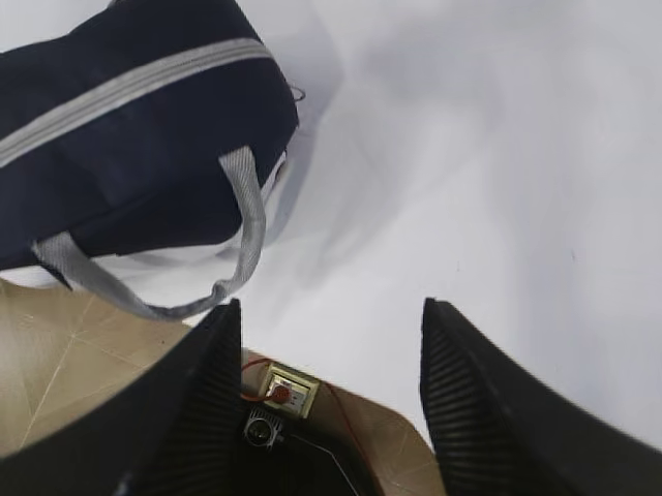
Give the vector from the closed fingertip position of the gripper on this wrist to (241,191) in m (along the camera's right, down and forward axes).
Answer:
(-0.056, -0.049, 0.194)

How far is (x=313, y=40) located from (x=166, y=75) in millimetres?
270

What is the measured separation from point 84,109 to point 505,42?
15.10 inches

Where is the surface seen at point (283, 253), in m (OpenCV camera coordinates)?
(-0.046, 0.023, 0.467)

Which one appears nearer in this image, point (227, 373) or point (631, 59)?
point (227, 373)

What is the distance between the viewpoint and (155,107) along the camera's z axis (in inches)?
10.83

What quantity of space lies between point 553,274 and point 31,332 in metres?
1.33

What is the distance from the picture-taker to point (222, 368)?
101mm

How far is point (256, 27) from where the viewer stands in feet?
1.73

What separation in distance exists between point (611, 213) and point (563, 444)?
42.5 centimetres

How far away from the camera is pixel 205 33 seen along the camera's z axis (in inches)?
11.62

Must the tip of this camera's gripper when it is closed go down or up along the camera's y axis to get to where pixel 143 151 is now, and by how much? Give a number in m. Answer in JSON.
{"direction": "up", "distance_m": 0.068}

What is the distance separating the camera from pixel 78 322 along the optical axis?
131.0 cm

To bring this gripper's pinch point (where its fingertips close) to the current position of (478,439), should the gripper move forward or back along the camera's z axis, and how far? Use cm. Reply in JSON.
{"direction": "back", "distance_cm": 3.9}

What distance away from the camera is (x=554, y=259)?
43.2 centimetres

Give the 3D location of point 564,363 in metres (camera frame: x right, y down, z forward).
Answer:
(0.185, 0.108, 0.411)

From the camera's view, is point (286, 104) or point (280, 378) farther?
point (280, 378)

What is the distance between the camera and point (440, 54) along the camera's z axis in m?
0.49

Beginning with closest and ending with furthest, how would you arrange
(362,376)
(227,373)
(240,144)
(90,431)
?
(90,431) → (227,373) → (240,144) → (362,376)

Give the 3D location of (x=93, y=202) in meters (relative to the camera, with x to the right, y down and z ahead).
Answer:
(-0.129, -0.015, 0.274)

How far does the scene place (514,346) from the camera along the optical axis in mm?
419

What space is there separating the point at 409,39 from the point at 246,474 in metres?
0.91

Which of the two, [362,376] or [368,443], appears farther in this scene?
[368,443]

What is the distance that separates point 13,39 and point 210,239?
38.2cm

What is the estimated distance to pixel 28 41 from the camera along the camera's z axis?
1.813 ft

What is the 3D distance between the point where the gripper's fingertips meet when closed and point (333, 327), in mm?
327

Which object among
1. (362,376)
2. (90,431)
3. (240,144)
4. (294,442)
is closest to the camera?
(90,431)
